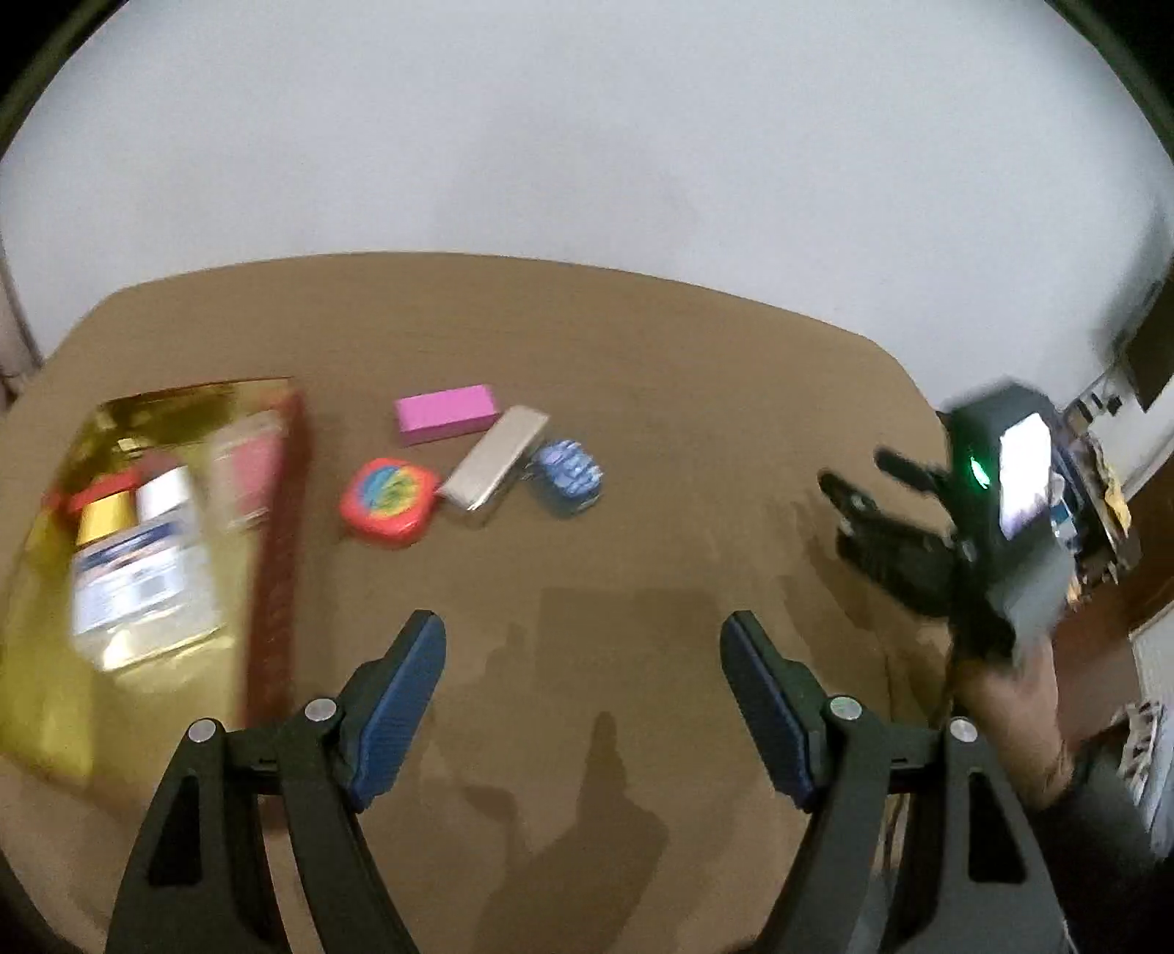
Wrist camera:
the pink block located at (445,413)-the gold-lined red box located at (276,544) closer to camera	gold-lined red box
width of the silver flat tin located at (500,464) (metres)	0.03
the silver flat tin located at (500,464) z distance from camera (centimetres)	25
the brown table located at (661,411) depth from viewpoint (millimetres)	334
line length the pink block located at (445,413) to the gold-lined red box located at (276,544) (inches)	5
